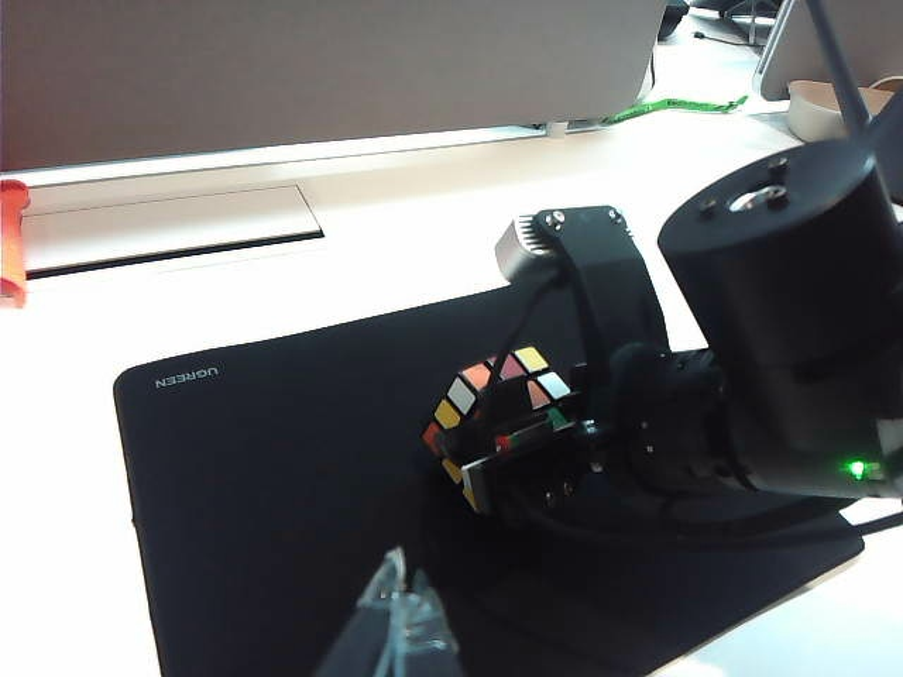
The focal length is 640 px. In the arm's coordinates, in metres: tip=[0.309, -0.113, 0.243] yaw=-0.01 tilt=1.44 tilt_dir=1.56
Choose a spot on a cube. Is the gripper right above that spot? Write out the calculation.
Cube: pixel (463, 395)
Going straight down, the gripper lands: below the picture
Gap right in the picture ~ 0.012 m
Gap up in the picture ~ 0.185 m
Picture right, in the arm's axes = (cos(yaw), sin(yaw)) = (cos(-0.01), sin(-0.01)) = (1.000, -0.010)
Picture up, in the arm's axes = (-sin(yaw), cos(yaw)) = (0.010, 1.000)
Move = gap right * picture right + gap up * picture up = 0.012 * (1.000, -0.010) + 0.185 * (0.010, 1.000) = (0.014, 0.185) m
Target = tip + move = (0.309, -0.113) + (0.014, 0.185) = (0.323, 0.072) m
Length of the move = sqrt(0.014**2 + 0.185**2) = 0.186 m
Lined up (within 0.02 m)? 0.186 >= 0.02, so no
